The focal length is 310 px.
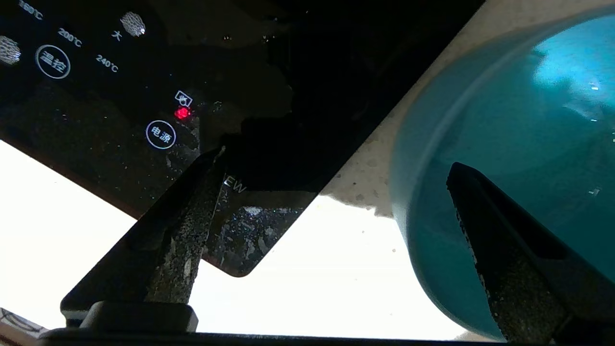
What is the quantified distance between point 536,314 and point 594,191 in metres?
0.105

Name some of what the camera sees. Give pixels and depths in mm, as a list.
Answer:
- blue bowl (518, 119): 129 mm

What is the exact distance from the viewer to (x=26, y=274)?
149mm

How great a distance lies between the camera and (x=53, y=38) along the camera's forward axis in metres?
0.113

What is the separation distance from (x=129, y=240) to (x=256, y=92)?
0.073m

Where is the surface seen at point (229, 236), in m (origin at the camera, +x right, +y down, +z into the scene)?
(-0.037, 0.027, 0.147)

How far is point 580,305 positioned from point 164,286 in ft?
0.290

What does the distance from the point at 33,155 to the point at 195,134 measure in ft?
0.221

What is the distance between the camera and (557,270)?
70 millimetres

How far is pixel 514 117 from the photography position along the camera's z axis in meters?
0.129

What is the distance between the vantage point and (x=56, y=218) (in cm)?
13.8

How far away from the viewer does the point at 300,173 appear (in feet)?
0.450

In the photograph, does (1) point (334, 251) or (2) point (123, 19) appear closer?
(2) point (123, 19)

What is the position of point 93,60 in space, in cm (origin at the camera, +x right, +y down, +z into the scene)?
(-8.1, -4.5, 11.7)

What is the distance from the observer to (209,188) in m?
0.105

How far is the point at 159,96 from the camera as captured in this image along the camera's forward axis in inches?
4.82
